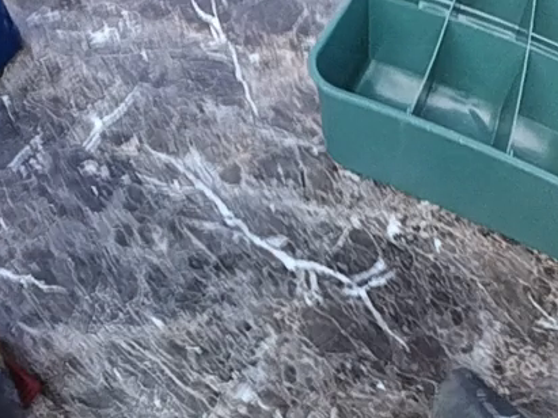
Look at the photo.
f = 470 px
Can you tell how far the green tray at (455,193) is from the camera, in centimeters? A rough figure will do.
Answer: 27cm.
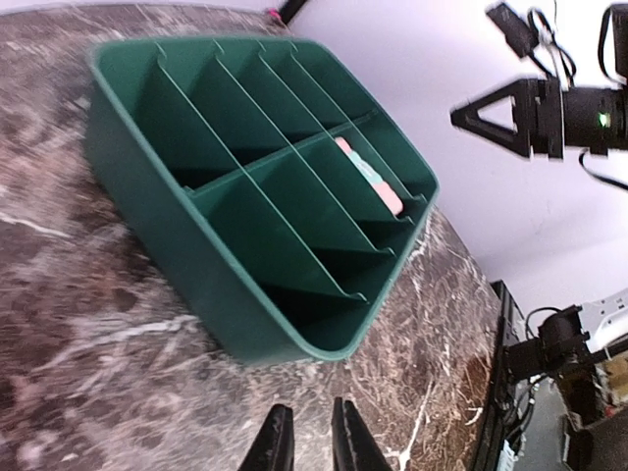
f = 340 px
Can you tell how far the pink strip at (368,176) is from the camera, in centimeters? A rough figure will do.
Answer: 32cm.
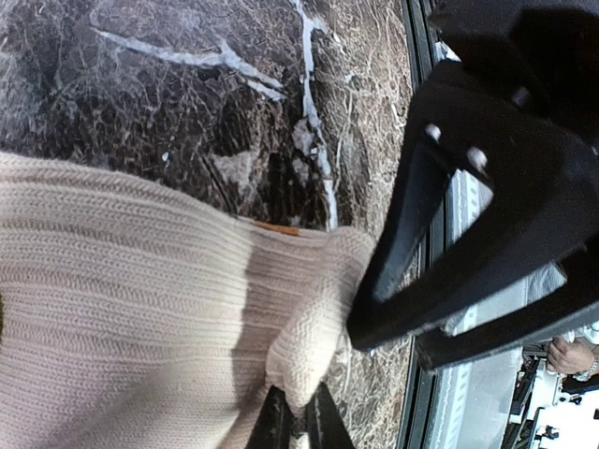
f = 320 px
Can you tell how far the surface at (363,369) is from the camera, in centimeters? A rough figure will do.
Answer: 14cm.
